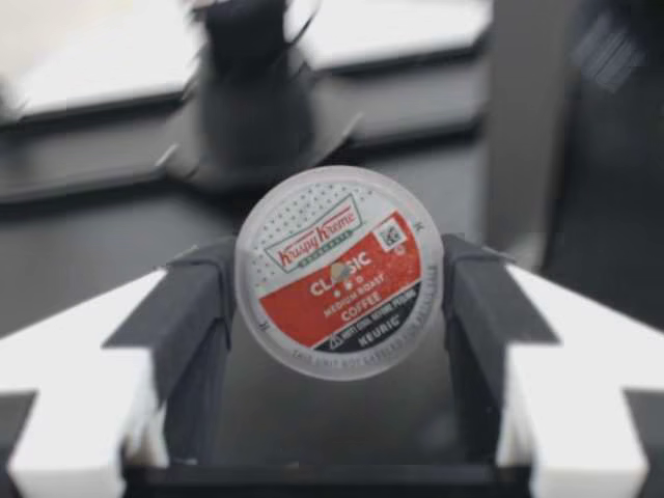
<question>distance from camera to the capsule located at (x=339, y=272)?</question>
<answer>12.0 cm</answer>
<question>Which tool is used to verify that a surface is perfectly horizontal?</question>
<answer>A spirit level</answer>
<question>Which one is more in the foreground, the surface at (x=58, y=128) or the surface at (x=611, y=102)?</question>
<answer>the surface at (x=611, y=102)</answer>
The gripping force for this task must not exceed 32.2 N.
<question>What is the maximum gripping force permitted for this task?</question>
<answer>32.2 N</answer>
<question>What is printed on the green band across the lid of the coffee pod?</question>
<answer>The broad band across the lid is red rather than green, and it reads "Classic Medium Roast Coffee".</answer>
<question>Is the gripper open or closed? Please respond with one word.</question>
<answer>Open</answer>
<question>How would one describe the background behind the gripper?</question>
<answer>Blurred, mostly grey and black</answer>
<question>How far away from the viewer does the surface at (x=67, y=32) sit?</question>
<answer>95.4 cm</answer>
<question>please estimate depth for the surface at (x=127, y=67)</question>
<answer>90.4 cm</answer>
